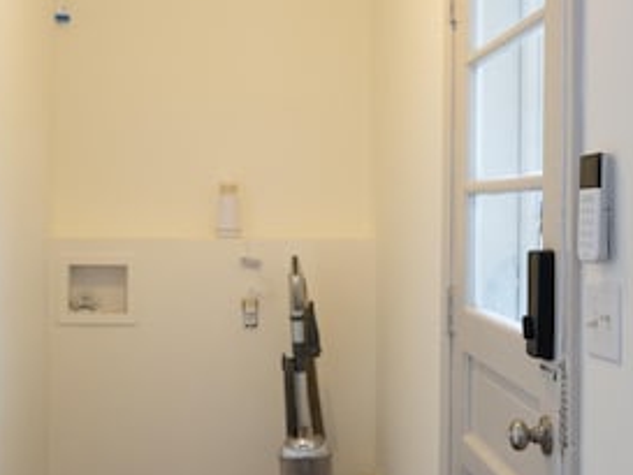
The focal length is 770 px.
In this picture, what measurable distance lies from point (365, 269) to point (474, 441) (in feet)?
4.29

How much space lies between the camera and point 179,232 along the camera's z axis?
3233 mm

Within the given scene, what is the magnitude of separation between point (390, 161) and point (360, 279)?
1.83 ft

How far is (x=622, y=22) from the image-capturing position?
4.03 feet

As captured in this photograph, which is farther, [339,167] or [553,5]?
[339,167]

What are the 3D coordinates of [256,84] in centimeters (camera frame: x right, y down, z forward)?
(-26, -65, 326)

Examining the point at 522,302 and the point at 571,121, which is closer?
the point at 571,121

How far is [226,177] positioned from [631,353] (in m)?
2.27

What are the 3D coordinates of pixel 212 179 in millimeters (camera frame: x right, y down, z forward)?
(-453, -249, 3253)

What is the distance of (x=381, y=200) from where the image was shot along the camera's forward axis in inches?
121

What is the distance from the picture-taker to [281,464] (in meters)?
2.88

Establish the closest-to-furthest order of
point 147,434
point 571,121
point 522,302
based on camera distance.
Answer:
1. point 571,121
2. point 522,302
3. point 147,434

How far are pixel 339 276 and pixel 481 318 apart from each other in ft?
4.38

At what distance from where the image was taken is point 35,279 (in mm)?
2843

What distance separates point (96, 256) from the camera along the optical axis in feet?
10.1

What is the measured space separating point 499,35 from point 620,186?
0.65 meters

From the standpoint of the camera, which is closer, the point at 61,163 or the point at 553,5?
the point at 553,5

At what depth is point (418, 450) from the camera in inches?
98.1

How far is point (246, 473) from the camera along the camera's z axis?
317 cm

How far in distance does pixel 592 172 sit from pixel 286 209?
209 centimetres

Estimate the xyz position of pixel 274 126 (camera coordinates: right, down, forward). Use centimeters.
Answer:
(-19, -48, 327)

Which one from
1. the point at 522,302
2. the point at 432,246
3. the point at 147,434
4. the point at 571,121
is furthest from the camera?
the point at 147,434

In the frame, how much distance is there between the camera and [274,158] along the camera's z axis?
3.28m
